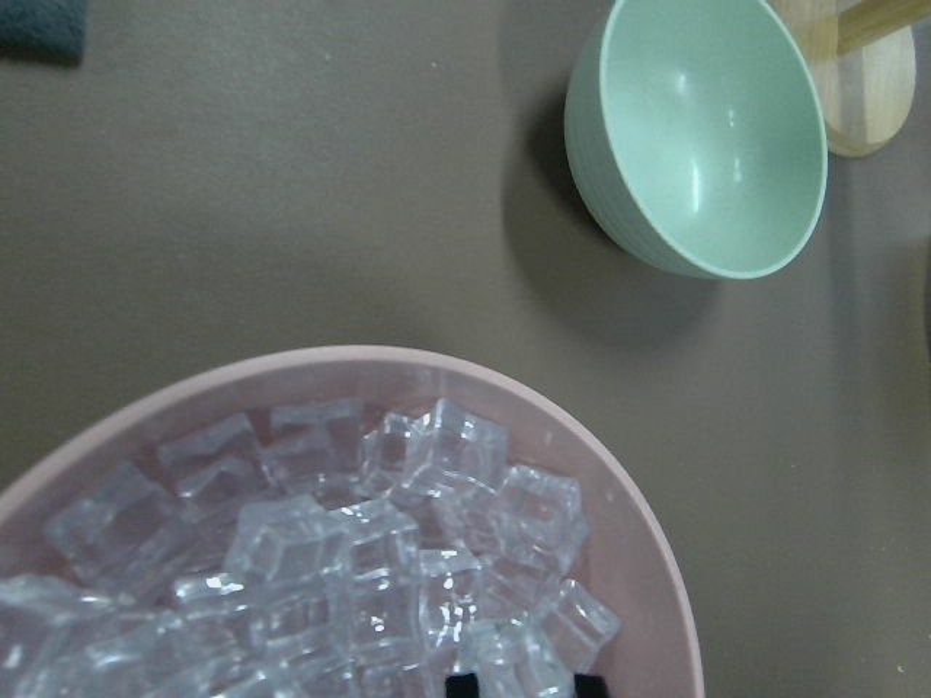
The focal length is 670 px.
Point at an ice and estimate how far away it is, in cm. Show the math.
Location: (579, 624)
Edges: (549, 604), (600, 649)
Span in pixels = sqrt((600 - 549)**2 + (649 - 604)**2) = 68 px
Actual span ~ 2.1 cm
Distance = focal length * actual span / span in pixels = 670 * 2.1 / 68 = 20.7 cm
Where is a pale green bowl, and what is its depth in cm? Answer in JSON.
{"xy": [696, 146], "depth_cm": 34.1}
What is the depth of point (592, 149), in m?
0.262
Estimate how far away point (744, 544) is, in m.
0.346
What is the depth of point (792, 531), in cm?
36.4
